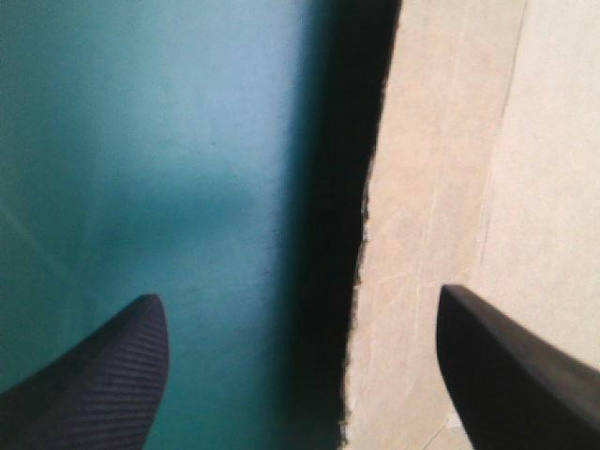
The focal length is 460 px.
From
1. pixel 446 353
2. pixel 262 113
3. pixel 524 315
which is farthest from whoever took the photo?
pixel 524 315

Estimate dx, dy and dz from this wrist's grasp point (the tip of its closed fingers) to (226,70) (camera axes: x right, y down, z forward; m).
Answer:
(-0.026, -0.078, 0.045)

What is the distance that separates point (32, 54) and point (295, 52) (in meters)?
0.087

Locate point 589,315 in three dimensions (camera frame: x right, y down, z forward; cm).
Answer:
(18.2, 7.1, 29.2)

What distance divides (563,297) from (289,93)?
212 millimetres

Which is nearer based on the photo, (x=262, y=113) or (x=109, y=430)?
(x=109, y=430)

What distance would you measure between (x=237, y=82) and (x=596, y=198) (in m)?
0.221

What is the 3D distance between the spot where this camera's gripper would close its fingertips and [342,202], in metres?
0.084

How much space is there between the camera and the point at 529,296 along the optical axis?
262mm

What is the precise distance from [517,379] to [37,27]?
0.504 ft

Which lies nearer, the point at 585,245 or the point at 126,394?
the point at 126,394

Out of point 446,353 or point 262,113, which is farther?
point 262,113

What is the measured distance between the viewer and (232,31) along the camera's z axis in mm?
163

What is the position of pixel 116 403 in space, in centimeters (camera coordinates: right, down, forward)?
(-3.5, 3.9, 9.0)

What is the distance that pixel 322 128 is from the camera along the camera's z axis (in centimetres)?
18.6

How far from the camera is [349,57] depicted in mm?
184

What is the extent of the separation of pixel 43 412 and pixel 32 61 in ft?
0.365

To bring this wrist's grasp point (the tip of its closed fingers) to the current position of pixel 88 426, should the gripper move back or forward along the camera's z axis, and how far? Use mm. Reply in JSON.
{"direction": "back", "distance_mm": 41}

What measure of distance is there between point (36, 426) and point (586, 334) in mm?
321

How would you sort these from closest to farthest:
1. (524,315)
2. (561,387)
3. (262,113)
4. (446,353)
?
(561,387) → (446,353) → (262,113) → (524,315)

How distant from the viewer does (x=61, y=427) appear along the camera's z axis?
0.070m

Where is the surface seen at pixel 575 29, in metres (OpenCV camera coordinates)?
(0.138, -0.086, 0.232)

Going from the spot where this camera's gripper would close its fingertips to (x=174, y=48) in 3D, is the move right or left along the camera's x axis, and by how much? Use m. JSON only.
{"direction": "left", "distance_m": 0.042}

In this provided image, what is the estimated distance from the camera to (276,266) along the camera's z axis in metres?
0.189

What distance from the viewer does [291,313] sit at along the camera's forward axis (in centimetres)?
19.7

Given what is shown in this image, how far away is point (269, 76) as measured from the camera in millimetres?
174

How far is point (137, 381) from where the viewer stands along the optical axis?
0.326ft
